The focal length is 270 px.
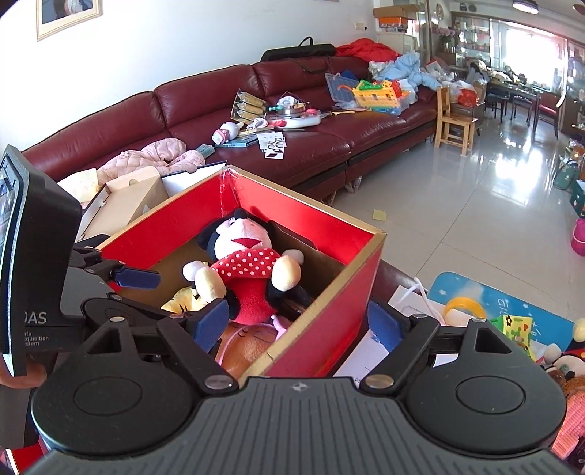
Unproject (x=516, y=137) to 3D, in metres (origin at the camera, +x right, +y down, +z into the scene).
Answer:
(2.944, -1.370, 2.661)

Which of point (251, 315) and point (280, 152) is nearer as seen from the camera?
point (251, 315)

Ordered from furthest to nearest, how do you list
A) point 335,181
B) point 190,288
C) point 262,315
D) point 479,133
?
point 479,133 → point 335,181 → point 190,288 → point 262,315

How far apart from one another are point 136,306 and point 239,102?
1669 millimetres

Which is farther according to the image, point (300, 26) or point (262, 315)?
point (300, 26)

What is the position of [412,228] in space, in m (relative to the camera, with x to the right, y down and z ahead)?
(0.614, -0.051, 1.407)

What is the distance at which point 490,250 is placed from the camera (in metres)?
1.20

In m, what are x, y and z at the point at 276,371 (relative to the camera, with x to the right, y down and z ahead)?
(-0.019, 0.109, 0.205)

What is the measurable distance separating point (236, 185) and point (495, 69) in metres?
5.44

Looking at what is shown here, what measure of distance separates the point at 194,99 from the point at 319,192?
0.94m

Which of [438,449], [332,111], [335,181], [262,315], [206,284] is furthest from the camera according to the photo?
[332,111]

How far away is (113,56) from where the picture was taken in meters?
1.07

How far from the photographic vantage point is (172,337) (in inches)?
2.96

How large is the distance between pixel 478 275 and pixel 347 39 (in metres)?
2.52

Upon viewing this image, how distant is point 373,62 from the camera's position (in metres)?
2.15

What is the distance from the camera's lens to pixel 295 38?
6.114ft

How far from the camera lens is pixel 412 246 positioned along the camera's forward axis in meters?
1.30

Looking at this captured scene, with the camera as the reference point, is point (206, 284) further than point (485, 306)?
No

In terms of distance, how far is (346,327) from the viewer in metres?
0.34

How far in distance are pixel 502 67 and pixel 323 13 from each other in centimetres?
390.5

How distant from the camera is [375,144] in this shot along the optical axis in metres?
1.62

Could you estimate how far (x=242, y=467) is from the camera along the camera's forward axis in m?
0.03

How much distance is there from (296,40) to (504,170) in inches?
85.31
